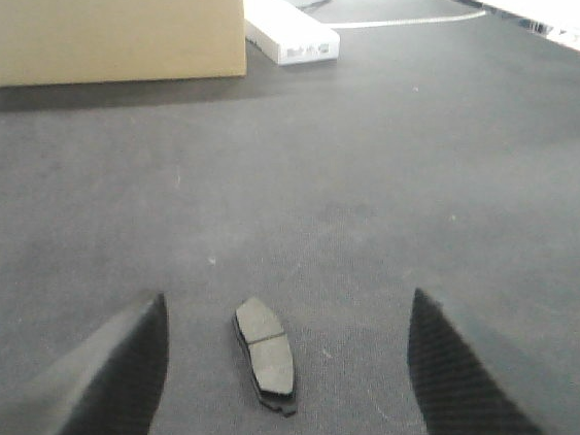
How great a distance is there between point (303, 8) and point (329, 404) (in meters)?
1.324

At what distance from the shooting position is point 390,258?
0.513m

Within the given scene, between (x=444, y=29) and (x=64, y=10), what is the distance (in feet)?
2.923

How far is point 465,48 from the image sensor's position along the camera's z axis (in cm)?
113.2

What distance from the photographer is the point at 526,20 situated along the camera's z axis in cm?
134.1

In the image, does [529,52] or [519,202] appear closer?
[519,202]

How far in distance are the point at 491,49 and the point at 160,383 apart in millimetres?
1192

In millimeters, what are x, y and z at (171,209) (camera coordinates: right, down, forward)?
(-136, -9, 585)

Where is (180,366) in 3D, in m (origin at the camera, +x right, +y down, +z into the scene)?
(-0.085, 0.115, 0.403)

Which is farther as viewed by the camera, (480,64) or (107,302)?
(480,64)

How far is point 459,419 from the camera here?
0.095m

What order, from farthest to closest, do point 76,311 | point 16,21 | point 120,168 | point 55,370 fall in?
point 16,21 → point 120,168 → point 76,311 → point 55,370

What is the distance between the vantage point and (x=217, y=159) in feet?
2.256

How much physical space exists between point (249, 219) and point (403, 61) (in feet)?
2.139

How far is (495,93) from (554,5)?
0.521 meters

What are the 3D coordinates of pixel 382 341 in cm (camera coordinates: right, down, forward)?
(7.6, 10.2, 42.4)

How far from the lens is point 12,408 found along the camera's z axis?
72 mm

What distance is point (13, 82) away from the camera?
0.890 metres

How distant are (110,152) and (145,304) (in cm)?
64.3

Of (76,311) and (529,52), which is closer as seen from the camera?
(76,311)

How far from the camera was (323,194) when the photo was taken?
2.013 feet

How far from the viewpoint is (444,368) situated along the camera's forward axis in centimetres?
10.0

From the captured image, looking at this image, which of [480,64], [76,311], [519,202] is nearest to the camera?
[76,311]
